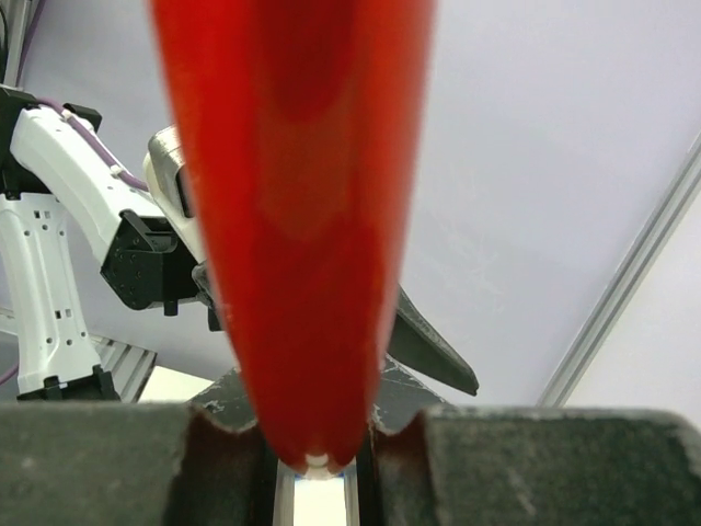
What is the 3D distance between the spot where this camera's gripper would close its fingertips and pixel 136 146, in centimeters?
64.3

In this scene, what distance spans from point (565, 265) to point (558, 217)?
0.298ft

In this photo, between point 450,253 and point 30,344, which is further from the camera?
point 450,253

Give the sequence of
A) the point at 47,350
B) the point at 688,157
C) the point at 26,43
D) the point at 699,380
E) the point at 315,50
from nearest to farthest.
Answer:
1. the point at 315,50
2. the point at 47,350
3. the point at 26,43
4. the point at 699,380
5. the point at 688,157

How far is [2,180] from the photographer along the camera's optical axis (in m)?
0.434

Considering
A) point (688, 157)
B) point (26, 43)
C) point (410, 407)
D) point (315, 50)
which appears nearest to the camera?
point (315, 50)

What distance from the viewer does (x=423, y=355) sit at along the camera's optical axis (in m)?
0.226

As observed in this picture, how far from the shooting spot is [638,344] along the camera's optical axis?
79.9 centimetres

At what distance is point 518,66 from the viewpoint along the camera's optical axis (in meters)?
0.714

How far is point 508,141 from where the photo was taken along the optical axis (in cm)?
75.1

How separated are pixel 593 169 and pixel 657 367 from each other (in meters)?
0.326

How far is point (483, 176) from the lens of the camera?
0.765 meters

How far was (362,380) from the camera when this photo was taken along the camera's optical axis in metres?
0.067

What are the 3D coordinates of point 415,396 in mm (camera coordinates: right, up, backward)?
(11, -23, -84)

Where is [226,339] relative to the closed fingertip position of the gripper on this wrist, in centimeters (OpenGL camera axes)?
(-20.5, -11.4, -65.6)

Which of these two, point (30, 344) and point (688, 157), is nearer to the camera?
point (30, 344)

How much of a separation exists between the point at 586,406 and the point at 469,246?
359 mm

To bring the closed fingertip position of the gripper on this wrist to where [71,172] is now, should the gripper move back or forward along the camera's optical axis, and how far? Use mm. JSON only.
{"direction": "forward", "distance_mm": 237}

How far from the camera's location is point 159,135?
216 millimetres

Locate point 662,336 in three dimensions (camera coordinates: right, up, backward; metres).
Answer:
(0.490, -0.116, -0.766)

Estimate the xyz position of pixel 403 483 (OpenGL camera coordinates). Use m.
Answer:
(0.005, -0.023, -0.049)

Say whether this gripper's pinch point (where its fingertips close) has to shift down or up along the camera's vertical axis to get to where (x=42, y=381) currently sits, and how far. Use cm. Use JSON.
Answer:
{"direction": "down", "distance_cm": 9.4}

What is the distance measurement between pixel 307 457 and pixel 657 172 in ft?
2.959

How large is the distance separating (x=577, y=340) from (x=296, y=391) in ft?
3.060

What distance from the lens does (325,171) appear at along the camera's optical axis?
1.92 inches

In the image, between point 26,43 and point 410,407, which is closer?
point 410,407

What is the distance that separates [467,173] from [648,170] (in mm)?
304
